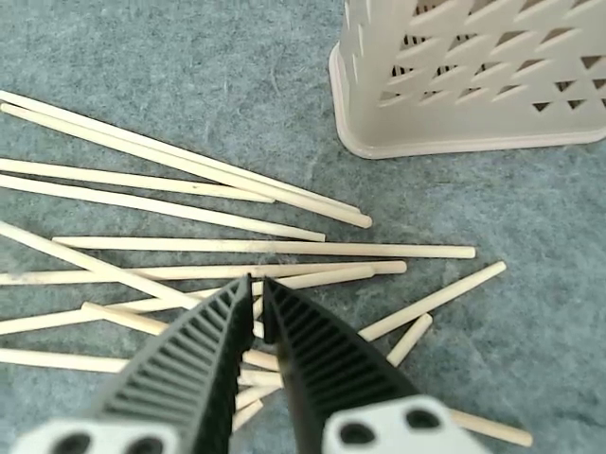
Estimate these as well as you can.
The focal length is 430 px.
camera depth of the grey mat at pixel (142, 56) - 23 centimetres.
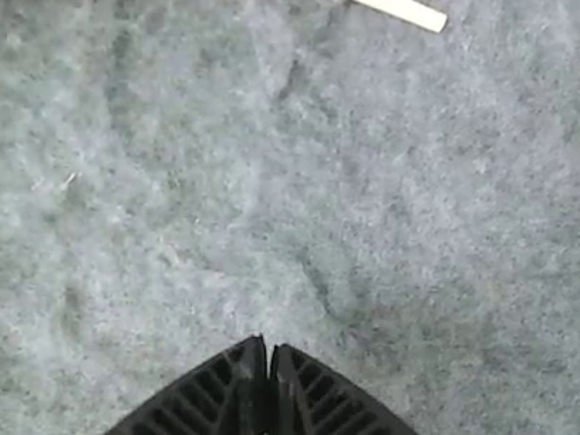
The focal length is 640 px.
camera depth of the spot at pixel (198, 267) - 16 centimetres.
